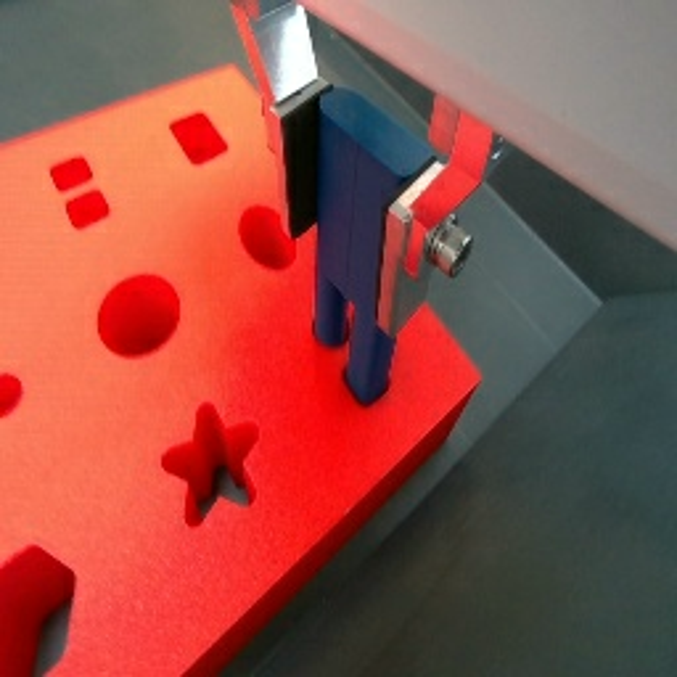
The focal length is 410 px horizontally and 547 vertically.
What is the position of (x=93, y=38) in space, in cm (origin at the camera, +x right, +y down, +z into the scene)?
(-21.4, -20.4, 36.9)

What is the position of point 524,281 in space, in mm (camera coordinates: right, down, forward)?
(138, -30, 291)

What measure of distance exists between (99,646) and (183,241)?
135 mm

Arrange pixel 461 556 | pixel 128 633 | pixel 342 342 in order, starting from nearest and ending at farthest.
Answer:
pixel 128 633, pixel 461 556, pixel 342 342

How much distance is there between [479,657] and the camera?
13.2 centimetres

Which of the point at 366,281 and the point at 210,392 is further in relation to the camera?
the point at 210,392

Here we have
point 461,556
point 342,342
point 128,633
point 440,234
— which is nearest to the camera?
point 440,234

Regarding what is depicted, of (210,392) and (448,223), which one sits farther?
(210,392)

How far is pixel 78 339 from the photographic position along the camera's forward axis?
178 mm

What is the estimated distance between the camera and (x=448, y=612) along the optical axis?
15.1 centimetres

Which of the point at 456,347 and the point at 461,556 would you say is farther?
the point at 456,347

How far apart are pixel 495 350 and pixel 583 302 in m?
0.081

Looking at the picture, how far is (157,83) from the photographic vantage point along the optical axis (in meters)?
0.349

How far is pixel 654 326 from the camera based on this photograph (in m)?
0.233

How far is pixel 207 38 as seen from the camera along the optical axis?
0.388m

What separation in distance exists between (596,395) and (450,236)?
0.149 meters

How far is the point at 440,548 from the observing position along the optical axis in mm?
177

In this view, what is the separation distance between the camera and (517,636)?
133 millimetres

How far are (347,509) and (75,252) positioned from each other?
15.8 cm

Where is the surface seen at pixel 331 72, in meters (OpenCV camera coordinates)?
(0.001, -0.186, 0.383)

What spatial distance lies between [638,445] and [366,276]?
0.128 m

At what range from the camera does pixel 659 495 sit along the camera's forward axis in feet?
0.488

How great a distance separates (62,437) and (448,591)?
156 millimetres
